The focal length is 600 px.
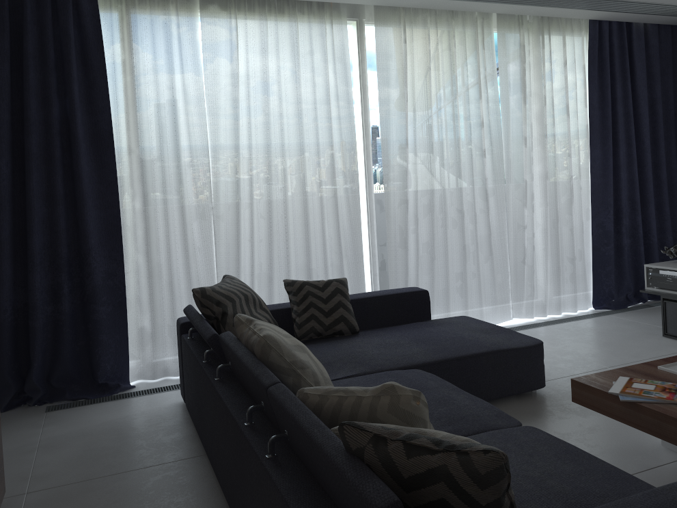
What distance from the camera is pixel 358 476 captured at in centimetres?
132

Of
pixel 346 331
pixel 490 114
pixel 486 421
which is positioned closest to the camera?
pixel 486 421

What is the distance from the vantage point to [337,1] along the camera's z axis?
420 centimetres

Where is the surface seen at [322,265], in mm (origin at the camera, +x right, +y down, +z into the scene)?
(-116, 83, 4471)

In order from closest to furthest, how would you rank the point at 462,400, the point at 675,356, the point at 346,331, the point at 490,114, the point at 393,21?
the point at 462,400 < the point at 675,356 < the point at 346,331 < the point at 393,21 < the point at 490,114

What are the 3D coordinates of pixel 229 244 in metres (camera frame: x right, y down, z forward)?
(-0.76, -0.07, 4.22)

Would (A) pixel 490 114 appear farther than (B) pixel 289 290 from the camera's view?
Yes

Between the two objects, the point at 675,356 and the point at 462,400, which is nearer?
the point at 462,400

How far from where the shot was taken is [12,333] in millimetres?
3693

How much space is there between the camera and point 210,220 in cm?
414

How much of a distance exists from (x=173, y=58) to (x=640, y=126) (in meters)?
4.14

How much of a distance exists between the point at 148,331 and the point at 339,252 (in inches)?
56.3

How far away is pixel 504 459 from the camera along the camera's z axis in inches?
46.6

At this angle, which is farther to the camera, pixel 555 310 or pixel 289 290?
pixel 555 310

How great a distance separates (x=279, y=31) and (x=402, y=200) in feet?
5.07

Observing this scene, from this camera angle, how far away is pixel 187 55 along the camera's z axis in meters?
4.00

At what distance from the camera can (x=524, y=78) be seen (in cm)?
489

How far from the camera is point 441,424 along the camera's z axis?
2323 mm

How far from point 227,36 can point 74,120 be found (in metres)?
1.17

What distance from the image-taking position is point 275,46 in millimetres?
4199

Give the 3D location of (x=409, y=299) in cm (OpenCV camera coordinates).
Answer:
(47, 30, 402)

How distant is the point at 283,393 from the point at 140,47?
2.94 meters

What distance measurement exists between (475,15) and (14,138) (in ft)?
11.4
